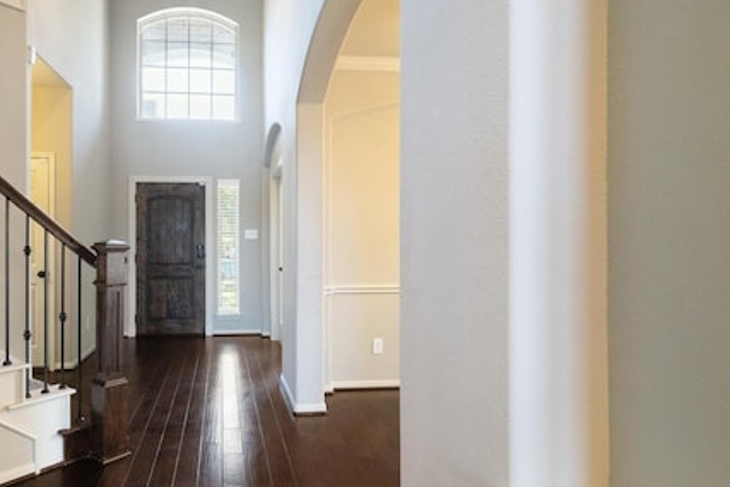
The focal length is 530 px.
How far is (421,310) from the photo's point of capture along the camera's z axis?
3.89 feet

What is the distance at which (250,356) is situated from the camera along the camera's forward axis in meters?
5.56

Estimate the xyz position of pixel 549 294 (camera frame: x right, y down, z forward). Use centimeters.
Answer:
(27, 8, 84)

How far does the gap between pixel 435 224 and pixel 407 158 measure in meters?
0.24

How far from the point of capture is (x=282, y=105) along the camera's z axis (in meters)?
4.56

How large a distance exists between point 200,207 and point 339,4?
4.64m

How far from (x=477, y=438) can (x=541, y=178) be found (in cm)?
44

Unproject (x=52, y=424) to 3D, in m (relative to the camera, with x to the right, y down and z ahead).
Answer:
(-1.66, 0.96, 2.61)

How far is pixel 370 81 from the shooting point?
419 cm

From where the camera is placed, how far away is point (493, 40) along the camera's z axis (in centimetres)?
87

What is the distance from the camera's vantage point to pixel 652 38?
78 centimetres

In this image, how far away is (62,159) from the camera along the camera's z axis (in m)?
4.74

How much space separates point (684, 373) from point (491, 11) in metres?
0.59

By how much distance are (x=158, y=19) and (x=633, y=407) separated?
7.44 meters

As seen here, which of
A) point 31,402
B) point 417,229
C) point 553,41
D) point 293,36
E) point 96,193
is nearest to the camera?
point 553,41

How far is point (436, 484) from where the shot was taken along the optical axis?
3.60 ft

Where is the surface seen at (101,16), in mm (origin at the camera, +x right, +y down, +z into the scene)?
(-3137, -2709, 5898)

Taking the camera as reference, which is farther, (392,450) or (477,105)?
(392,450)

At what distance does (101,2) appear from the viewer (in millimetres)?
5886

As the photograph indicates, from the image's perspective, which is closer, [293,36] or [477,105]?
[477,105]

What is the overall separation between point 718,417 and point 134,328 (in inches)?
266

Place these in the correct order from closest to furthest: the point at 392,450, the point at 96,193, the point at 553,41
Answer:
1. the point at 553,41
2. the point at 392,450
3. the point at 96,193

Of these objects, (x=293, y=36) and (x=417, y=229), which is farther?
(x=293, y=36)
